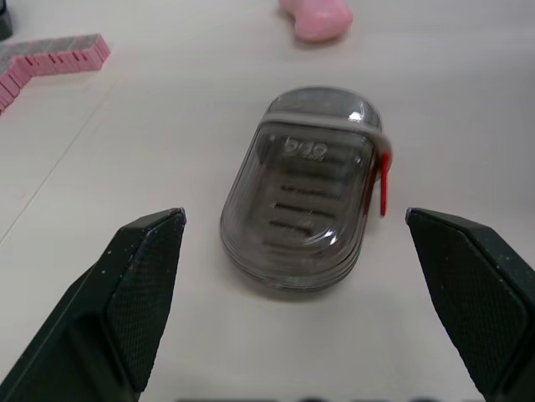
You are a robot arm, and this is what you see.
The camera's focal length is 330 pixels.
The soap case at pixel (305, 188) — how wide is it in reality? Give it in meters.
roughly 0.070 m
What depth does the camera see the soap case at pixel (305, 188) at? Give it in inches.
The depth is 6.1 in.
